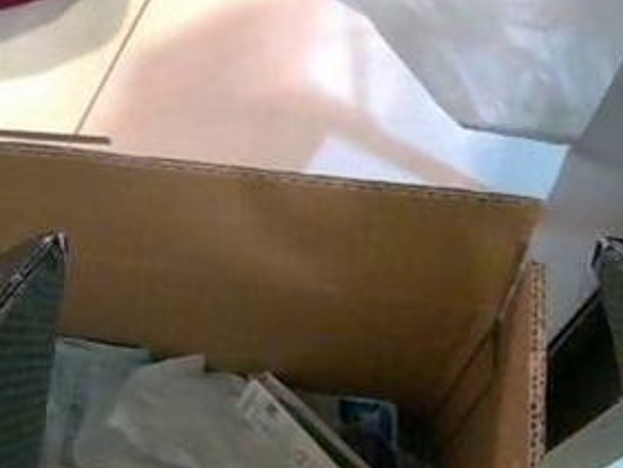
1. Determine whether the point at [261, 113] or the point at [374, 188] is closer to the camera.
[a] the point at [261, 113]
[b] the point at [374, 188]
b
2. Estimate the distance that separates the point at [374, 188] and the point at [233, 47].
[a] 0.595 m
[b] 0.844 m
[c] 1.695 m
[d] 1.196 m
a
3. So how far away from us is the point at [69, 460] in this picture?
[a] 1.019 m
[b] 0.196 m
[c] 0.588 m
[d] 0.339 m
c
4. How far into the scene is the point at [460, 120], counting from the camera?
[a] 2.994 m
[b] 6.066 m
[c] 1.478 m
[d] 0.730 m
d
5. How far back from the lens is the point at [365, 235]?
[a] 0.412 m
[b] 0.281 m
[c] 0.192 m
[d] 0.131 m
a
6. What is the depth value of the point at [233, 47]?
[a] 0.938 m
[b] 0.552 m
a
7. what's the real distance the point at [365, 235] to the point at [69, 460]
[a] 0.294 m
[b] 0.029 m
[c] 0.063 m
[d] 0.136 m
a
8. Is the point at [606, 43] in excess of 0.3 m from the lens?
[a] No
[b] Yes
b
